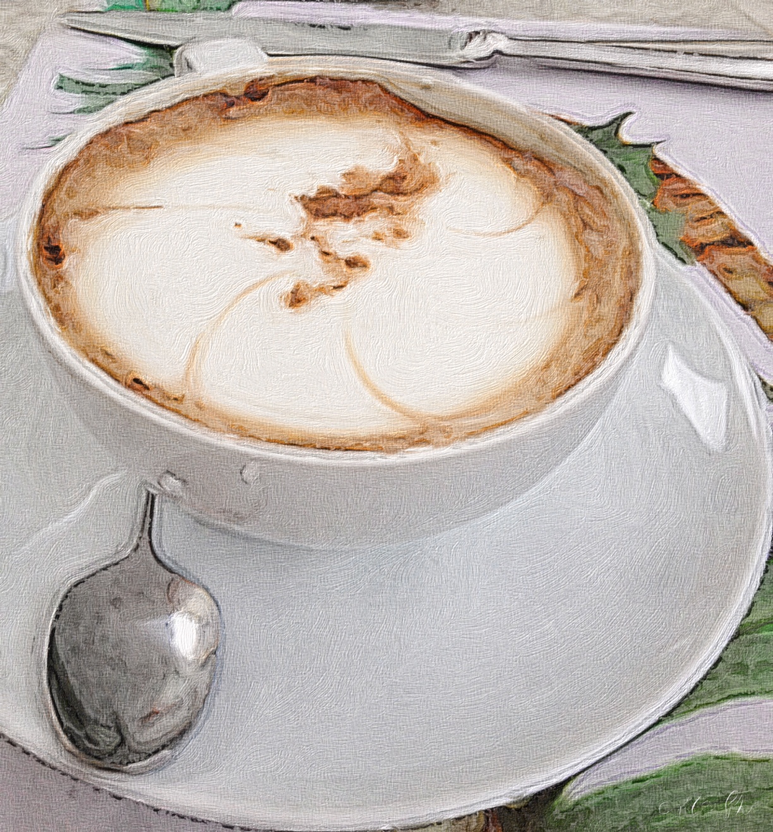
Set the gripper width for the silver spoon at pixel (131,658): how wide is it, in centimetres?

~3 centimetres.

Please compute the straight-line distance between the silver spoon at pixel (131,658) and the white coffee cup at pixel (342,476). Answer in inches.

~2 inches.

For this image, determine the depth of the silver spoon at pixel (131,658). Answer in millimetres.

~220 millimetres.

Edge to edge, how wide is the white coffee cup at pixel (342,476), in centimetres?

~9 centimetres.

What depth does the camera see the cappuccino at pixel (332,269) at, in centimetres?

~24 centimetres.

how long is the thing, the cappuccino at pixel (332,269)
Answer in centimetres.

~10 centimetres.

